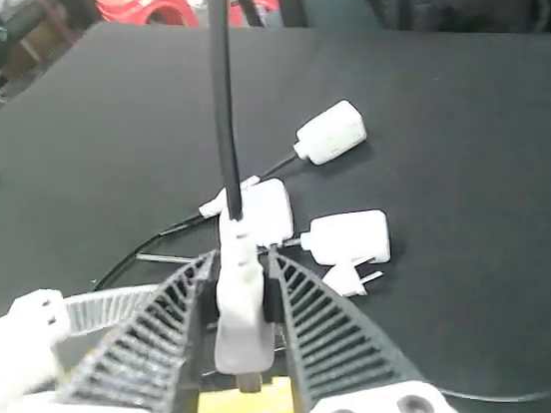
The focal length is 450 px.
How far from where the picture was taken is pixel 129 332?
95mm

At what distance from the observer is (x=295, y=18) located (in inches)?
23.18

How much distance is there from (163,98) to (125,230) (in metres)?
0.181

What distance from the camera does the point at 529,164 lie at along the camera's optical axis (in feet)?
1.029

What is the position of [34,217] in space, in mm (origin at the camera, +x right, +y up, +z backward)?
(-231, -11, -434)

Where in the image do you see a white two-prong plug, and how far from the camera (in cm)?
[239,312], 11.7 cm

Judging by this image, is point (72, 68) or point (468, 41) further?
point (72, 68)

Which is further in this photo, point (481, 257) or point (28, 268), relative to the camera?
point (28, 268)

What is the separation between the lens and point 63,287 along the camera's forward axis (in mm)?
367

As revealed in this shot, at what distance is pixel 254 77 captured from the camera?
475 millimetres

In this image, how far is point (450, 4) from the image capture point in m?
0.451

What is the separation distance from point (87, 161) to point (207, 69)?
0.542ft

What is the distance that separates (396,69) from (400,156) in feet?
0.361

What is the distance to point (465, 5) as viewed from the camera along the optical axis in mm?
450

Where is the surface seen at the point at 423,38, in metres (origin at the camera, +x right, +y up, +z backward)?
(0.141, 0.160, -0.432)

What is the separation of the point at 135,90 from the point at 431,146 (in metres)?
0.348

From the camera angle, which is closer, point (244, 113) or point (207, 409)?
point (207, 409)

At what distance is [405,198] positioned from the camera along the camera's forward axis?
0.326 m
